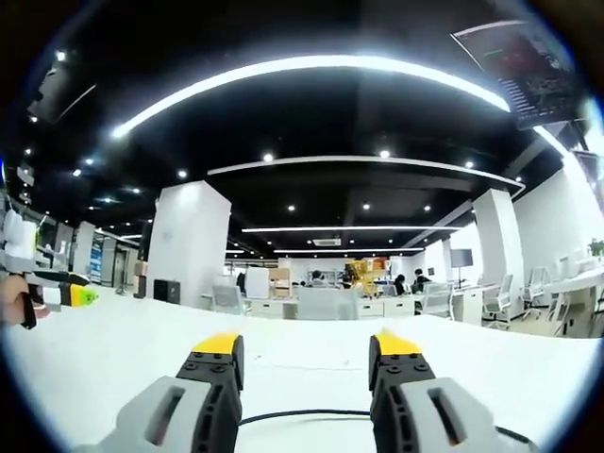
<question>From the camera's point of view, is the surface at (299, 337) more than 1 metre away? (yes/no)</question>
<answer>no</answer>
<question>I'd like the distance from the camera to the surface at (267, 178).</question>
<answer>I'd estimate 3.52 metres.</answer>
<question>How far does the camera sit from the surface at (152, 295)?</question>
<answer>The camera is 2.38 metres from the surface at (152, 295).</answer>
